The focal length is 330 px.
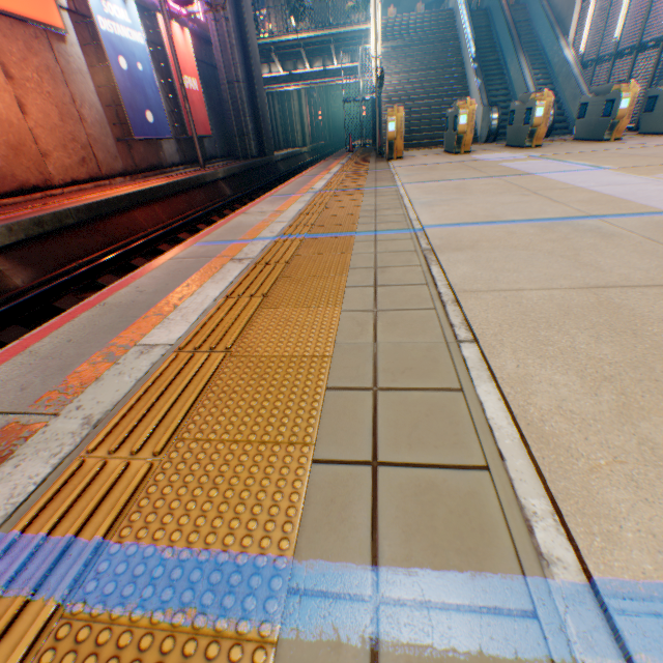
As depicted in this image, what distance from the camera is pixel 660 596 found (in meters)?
0.66

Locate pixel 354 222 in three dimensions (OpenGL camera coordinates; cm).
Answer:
(26, 123, -374)

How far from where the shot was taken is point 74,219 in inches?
287

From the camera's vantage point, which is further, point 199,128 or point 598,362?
point 199,128

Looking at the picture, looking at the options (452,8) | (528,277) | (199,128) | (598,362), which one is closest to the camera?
(598,362)

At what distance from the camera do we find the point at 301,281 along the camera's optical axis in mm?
2338

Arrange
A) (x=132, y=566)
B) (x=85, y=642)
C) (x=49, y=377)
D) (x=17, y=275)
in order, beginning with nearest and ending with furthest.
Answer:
(x=85, y=642), (x=132, y=566), (x=49, y=377), (x=17, y=275)

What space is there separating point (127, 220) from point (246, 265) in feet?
26.4

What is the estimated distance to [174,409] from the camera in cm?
129

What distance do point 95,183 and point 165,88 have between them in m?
7.24

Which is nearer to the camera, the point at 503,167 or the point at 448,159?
the point at 503,167

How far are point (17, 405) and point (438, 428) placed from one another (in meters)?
1.74

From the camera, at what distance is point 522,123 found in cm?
979

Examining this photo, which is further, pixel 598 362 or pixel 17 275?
pixel 17 275

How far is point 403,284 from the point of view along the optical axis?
2.16 meters

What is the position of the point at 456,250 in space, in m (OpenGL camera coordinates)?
(0.96, 0.63, -2.56)

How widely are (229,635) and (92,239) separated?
9166mm

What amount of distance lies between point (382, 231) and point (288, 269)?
4.10 ft

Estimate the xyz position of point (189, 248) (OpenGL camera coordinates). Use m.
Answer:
(-1.48, 0.87, -3.45)

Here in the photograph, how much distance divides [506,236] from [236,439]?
266 cm

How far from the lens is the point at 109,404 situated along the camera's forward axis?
1362 millimetres

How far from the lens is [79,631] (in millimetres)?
711

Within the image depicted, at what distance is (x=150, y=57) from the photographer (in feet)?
46.0
